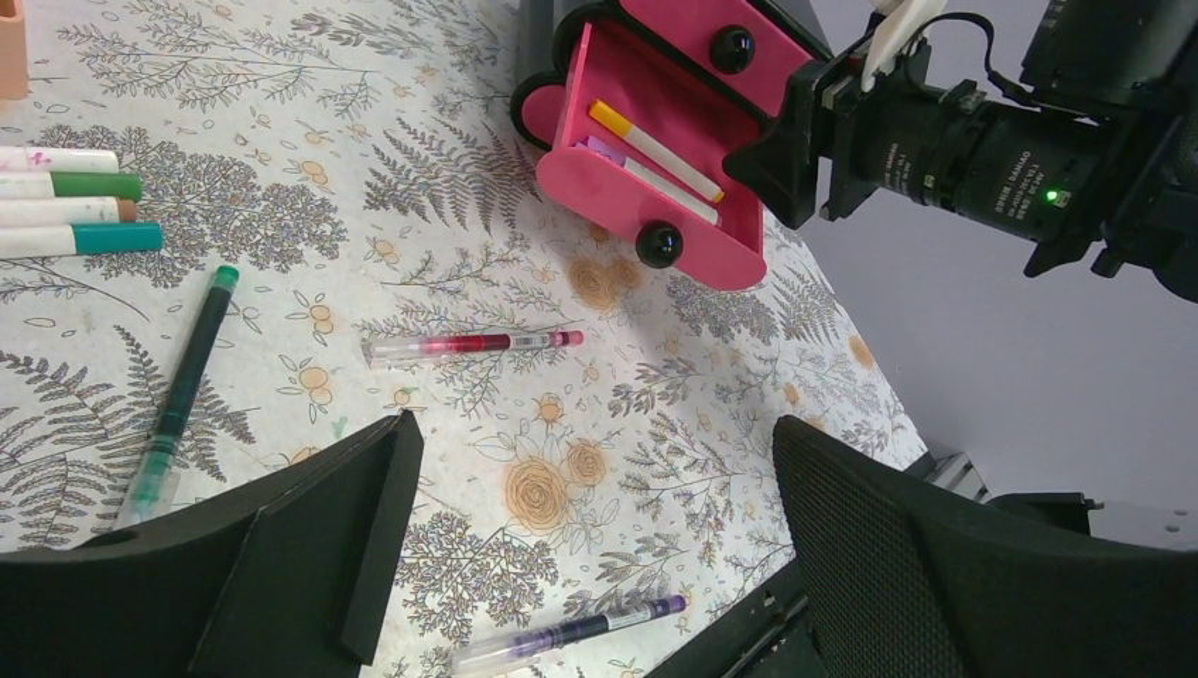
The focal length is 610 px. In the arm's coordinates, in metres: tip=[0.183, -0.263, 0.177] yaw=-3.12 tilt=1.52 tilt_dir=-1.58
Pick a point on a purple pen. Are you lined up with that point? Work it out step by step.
Purple pen: at (513, 653)
Going straight down, the gripper lands at: (363, 577)
Gap right in the picture ≈ 0.073 m
Gap up in the picture ≈ -0.023 m
Picture right, in the arm's axes = (cos(yaw), sin(yaw)) = (cos(-3.12), sin(-3.12)) = (-1.000, -0.022)
Picture up, in the arm's axes = (-sin(yaw), cos(yaw)) = (0.022, -1.000)
Move = gap right · picture right + gap up · picture up = 0.073 · (-1.000, -0.022) + (-0.023) · (0.022, -1.000) = (-0.074, 0.021) m
New position = tip + move = (0.183, -0.263) + (-0.074, 0.021) = (0.109, -0.242) m
Distance to move = √((-0.074)² + 0.021²) = 0.077 m
Lined up (within 0.02 m)? 0.077 ≥ 0.02, so no
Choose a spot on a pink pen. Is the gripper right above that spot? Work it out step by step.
Pink pen: at (384, 352)
Going straight down, the gripper lands at: (363, 577)
Gap right in the picture ≈ -0.018 m (as if seen from straight overhead; perspective puts the point's pixel right of the landing spot)
Gap up in the picture ≈ 0.105 m
Picture right, in the arm's axes = (cos(yaw), sin(yaw)) = (cos(-3.12), sin(-3.12)) = (-1.000, -0.022)
Picture up, in the arm's axes = (-sin(yaw), cos(yaw)) = (0.022, -1.000)
Move = gap right · picture right + gap up · picture up = -0.018 · (-1.000, -0.022) + 0.105 · (0.022, -1.000) = (0.020, -0.105) m
New position = tip + move = (0.183, -0.263) + (0.020, -0.105) = (0.203, -0.368) m
Distance to move = √(0.020² + (-0.105)²) = 0.107 m
Lined up (within 0.02 m)? 0.107 ≥ 0.02, so no
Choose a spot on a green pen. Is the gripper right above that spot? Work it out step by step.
Green pen: at (156, 480)
Going straight down, the gripper lands at: (363, 577)
Gap right in the picture ≈ -0.086 m
Gap up in the picture ≈ 0.018 m
Picture right, in the arm's axes = (cos(yaw), sin(yaw)) = (cos(-3.12), sin(-3.12)) = (-1.000, -0.022)
Picture up, in the arm's axes = (-sin(yaw), cos(yaw)) = (0.022, -1.000)
Move = gap right · picture right + gap up · picture up = -0.086 · (-1.000, -0.022) + 0.018 · (0.022, -1.000) = (0.086, -0.016) m
New position = tip + move = (0.183, -0.263) + (0.086, -0.016) = (0.269, -0.279) m
Distance to move = √(0.086² + (-0.016)²) = 0.087 m
Lined up (within 0.02 m)? 0.087 ≥ 0.02, so no
